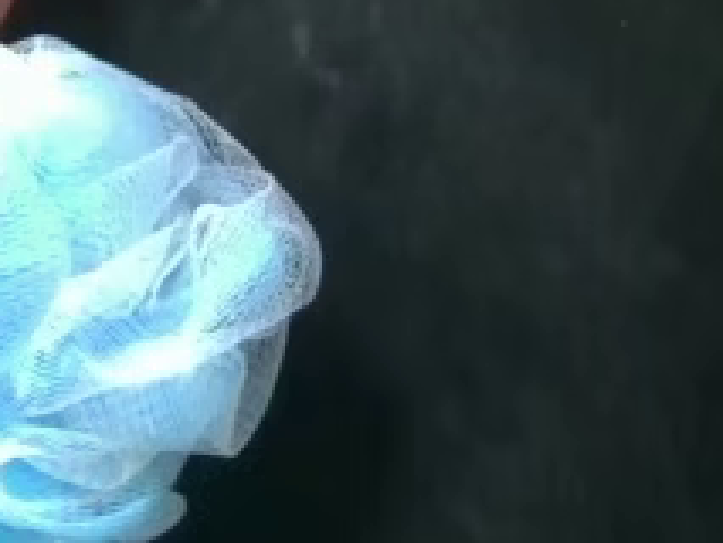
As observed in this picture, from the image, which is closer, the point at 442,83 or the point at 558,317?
the point at 558,317

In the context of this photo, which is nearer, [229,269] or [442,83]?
[229,269]

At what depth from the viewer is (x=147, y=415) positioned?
0.690 feet

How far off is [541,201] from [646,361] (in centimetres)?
4.1

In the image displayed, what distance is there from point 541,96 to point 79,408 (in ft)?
0.404

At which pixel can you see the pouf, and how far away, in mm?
(96, 371), 203 mm

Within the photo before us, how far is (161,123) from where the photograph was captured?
22.4 cm

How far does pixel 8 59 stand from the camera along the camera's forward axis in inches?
8.47

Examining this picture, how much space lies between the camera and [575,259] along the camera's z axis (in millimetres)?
242

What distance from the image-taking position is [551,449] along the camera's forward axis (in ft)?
0.776

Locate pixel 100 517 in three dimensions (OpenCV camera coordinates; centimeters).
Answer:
(-5.0, 4.7, 21.2)

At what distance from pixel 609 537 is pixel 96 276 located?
115 millimetres

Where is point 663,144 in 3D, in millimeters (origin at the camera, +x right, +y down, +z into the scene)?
(65, -28, 240)

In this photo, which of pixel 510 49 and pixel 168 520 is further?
pixel 510 49

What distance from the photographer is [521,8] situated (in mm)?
258

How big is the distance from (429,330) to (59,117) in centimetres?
9.5

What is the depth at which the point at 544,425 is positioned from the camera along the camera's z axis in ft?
0.781

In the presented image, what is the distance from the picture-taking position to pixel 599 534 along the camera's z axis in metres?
0.230
